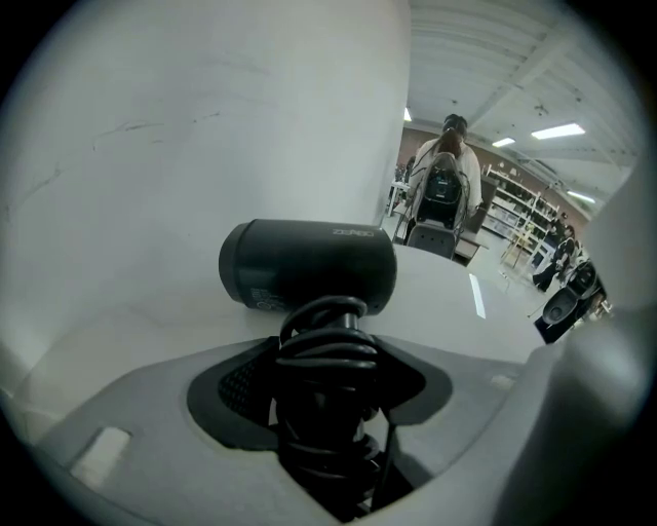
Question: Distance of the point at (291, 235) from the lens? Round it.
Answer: About 11 centimetres from the camera.

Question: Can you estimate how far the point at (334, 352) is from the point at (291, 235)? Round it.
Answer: Best guess: 8 centimetres.

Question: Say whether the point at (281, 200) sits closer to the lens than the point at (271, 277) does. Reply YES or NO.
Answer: NO.

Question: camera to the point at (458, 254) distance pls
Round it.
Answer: Roughly 124 centimetres from the viewpoint.

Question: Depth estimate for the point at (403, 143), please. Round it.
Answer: About 384 centimetres.

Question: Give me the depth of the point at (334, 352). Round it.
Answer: Somewhere near 8 centimetres.

